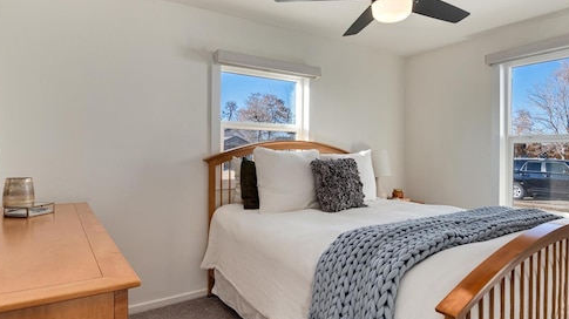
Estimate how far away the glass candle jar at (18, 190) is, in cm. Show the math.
Edge pixels: (2, 193), (34, 193)
Actual size ≈ 16.2 cm
Size in the image = 34 - 2 = 32 px
Focal length ≈ 360 px
Distance = focal length · actual size / size in the image = 360 · 16.2 / 32 = 182.2 cm
